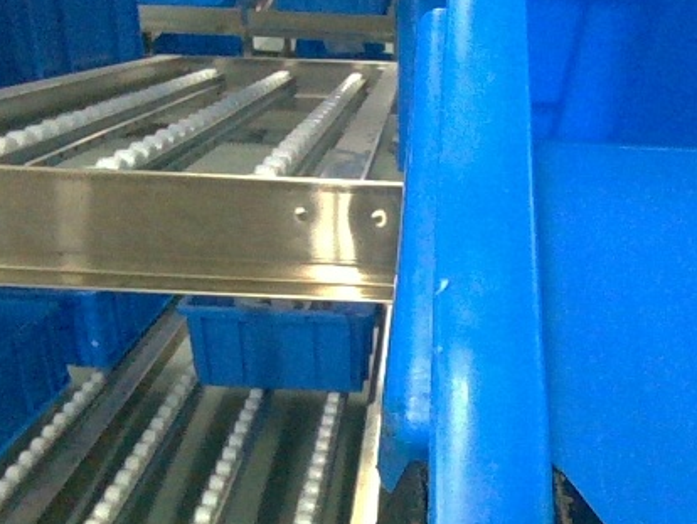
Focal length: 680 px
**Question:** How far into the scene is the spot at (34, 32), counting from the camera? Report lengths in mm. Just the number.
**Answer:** 1079

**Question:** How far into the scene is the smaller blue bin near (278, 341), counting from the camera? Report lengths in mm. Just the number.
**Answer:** 1263

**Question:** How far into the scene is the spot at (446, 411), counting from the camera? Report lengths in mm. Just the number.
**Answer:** 87

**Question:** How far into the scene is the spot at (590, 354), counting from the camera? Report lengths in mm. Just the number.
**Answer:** 252

